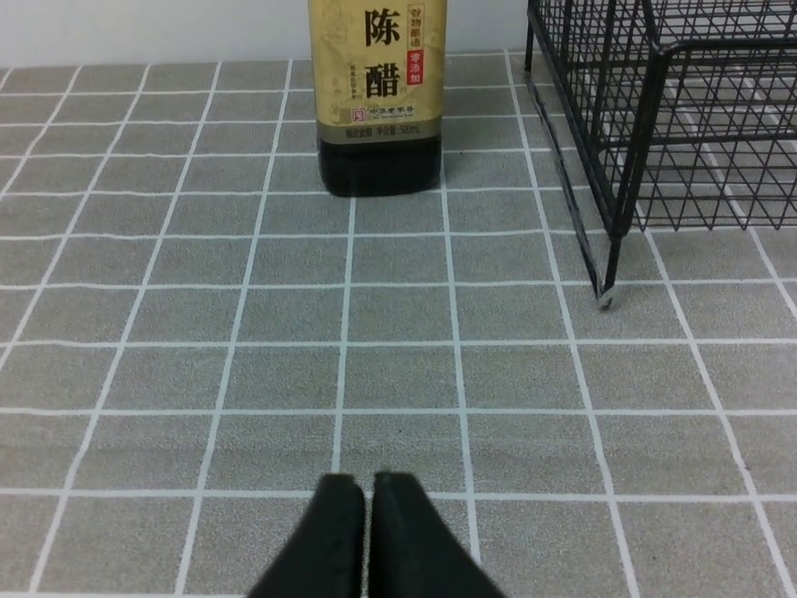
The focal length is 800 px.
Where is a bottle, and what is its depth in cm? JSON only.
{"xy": [375, 37], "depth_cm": 36.2}
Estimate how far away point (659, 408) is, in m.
0.309
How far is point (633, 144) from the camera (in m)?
0.292
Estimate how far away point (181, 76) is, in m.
0.537
